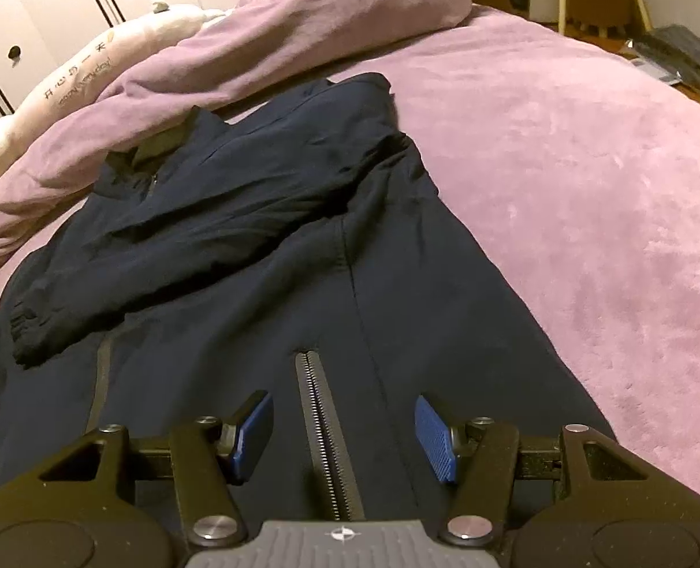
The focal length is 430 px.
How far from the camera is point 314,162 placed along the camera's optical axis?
32.4cm

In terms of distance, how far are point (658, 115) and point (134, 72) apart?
746 millimetres

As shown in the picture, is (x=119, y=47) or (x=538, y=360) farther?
(x=119, y=47)

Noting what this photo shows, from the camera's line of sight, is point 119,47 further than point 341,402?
Yes

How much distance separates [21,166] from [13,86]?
170.3 cm

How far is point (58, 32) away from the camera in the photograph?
149.1cm

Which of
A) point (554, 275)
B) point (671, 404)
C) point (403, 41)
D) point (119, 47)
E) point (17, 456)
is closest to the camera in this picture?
point (671, 404)

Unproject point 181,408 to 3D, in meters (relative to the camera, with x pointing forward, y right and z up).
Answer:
(0.220, -0.094, -0.069)

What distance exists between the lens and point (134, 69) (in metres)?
0.610

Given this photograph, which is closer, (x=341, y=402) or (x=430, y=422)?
(x=430, y=422)

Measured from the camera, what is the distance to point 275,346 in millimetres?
233

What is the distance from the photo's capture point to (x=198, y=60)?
55.9cm

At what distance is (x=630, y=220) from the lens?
0.224m

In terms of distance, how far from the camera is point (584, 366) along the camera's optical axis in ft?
0.596

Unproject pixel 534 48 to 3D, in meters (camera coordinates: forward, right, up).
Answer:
(0.441, 0.228, 0.292)

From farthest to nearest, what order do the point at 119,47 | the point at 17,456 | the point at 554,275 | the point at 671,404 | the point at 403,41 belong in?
the point at 119,47, the point at 403,41, the point at 17,456, the point at 554,275, the point at 671,404

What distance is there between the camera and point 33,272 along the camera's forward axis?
441 millimetres

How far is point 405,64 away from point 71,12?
1.999 metres

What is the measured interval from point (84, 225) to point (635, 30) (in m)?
2.287

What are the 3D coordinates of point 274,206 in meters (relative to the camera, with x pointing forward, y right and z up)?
(0.318, -0.056, 0.058)

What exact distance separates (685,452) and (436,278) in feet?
0.517

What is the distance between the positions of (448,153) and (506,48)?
255mm

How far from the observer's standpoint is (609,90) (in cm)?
33.5
